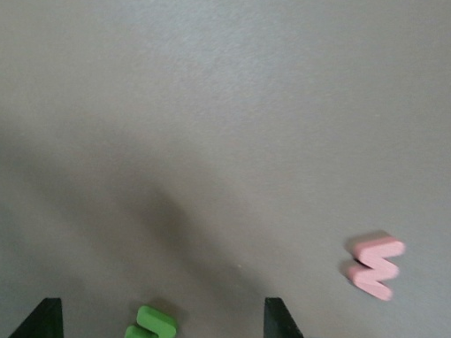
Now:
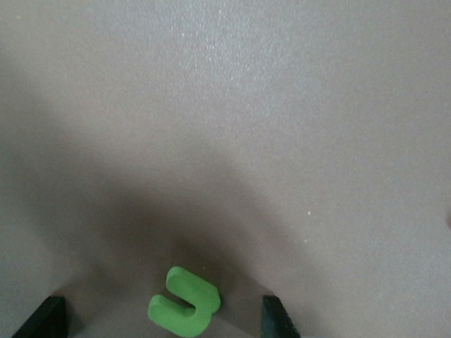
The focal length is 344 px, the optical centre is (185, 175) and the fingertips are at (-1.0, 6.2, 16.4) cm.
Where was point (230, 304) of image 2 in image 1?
[184, 332]
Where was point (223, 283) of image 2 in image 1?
[178, 317]
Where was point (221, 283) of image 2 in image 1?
[177, 317]
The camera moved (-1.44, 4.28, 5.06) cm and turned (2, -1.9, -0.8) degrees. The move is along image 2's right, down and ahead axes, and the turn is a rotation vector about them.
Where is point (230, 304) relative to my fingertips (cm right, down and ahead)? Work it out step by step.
In image 1: (184, 332)
Lens distortion: small
With the camera's turn undone = (184, 332) rotated by (-2, 1.9, 0.8) degrees = (193, 347)
Disparity in y = 347 - 304 = 43 px
Pixels from centre = 347 - 175 = 172 px
Depth = (focal length * move down - pixels from centre * move ahead) / disparity = (344 * 4.28 - 172 * 5.06) / 43 = (1472.32 - 870.32) / 43 = 602 / 43 = 14.0 cm
Right of the camera = (x - centre x) * depth / focal length = (230 - 185) * 14.0 / 344 = 1.8 cm
Down from the camera = (y - centre y) * depth / focal length = (304 - 175) * 14.0 / 344 = 5.2 cm
From the fingertips = (right, down, depth) - fingertips = (1.8, 5.2, 14.0) - (-1.0, 6.2, 16.4) = (2.8, -1.0, -2.4) cm
If I closed now, would that point be between the fingertips? maybe
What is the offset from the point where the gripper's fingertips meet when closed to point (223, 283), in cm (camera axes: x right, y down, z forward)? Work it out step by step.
In image 1: (178, 317)
Lens distortion: small
With the camera's turn undone = (178, 317) rotated by (-2, 1.9, 0.8) degrees = (187, 331)
Disparity in y = 331 - 283 = 48 px
Pixels from centre = 331 - 175 = 156 px
Depth = (focal length * move down - pixels from centre * move ahead) / disparity = (344 * 4.28 - 156 * 5.06) / 48 = (1472.32 - 789.36) / 48 = 682.96 / 48 = 14.2 cm
Right of the camera = (x - centre x) * depth / focal length = (223 - 185) * 14.2 / 344 = 1.6 cm
Down from the camera = (y - centre y) * depth / focal length = (283 - 175) * 14.2 / 344 = 4.5 cm
From the fingertips = (right, down, depth) - fingertips = (1.6, 4.5, 14.2) - (-1.0, 6.2, 16.4) = (2.6, -1.7, -2.2) cm
If I closed now, would that point be between the fingertips? no
